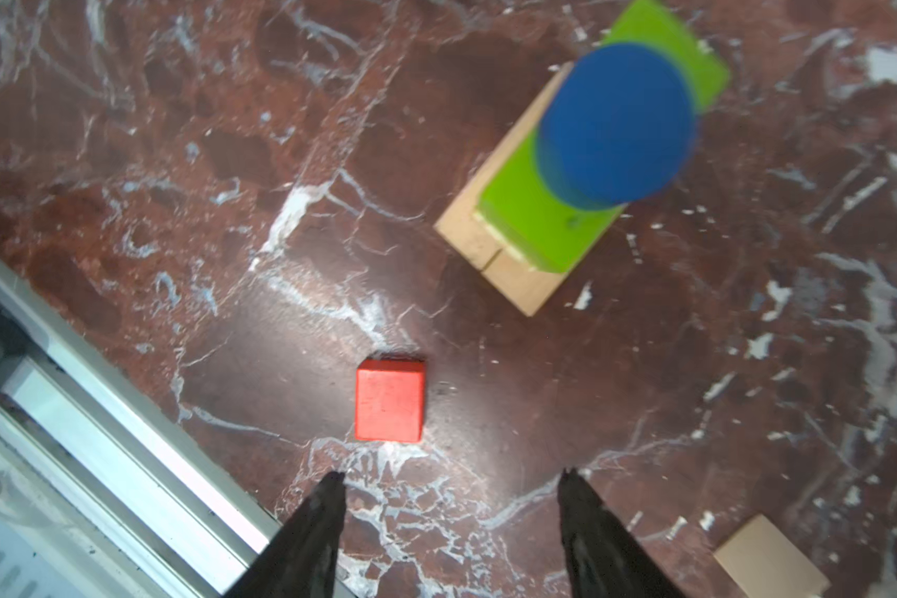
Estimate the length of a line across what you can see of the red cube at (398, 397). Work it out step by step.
Physical size ~ 3.2 cm
Edge pixels: (354, 396), (425, 398)
Apparent size = sqrt((425 - 354)**2 + (398 - 396)**2) = 71 px
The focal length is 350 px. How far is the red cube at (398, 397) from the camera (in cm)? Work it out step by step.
Depth = focal length * physical size / apparent size = 350 * 3.2 / 71 = 15.8 cm
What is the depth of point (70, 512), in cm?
18.0
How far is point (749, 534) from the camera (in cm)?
16.7
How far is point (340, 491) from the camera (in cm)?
8.8
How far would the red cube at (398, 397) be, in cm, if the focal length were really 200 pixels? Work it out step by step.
Depth = focal length * physical size / apparent size = 200 * 3.2 / 71 = 9.0 cm
